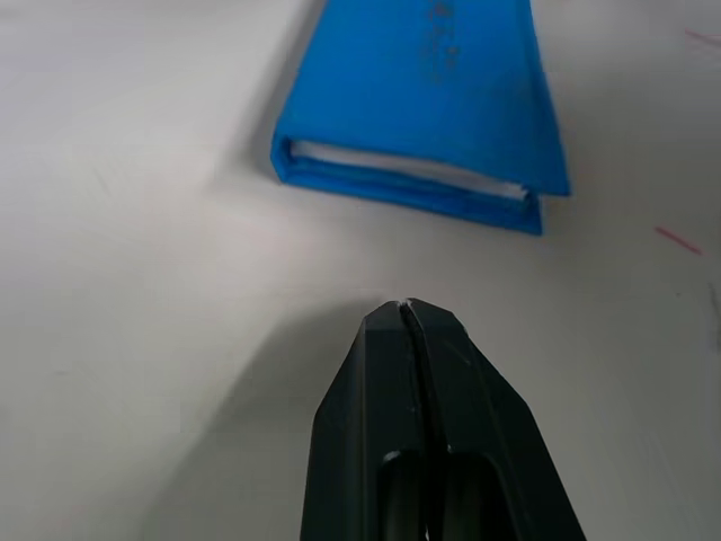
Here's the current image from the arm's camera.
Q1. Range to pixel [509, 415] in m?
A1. about 0.063 meters

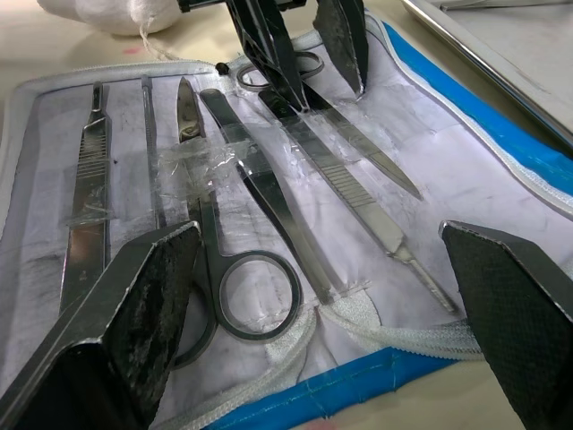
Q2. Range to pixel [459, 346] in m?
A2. about 0.086 meters

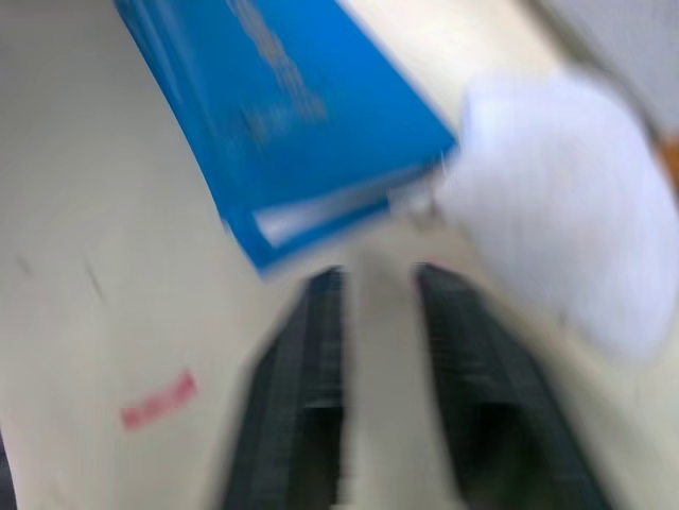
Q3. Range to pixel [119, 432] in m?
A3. about 0.108 meters

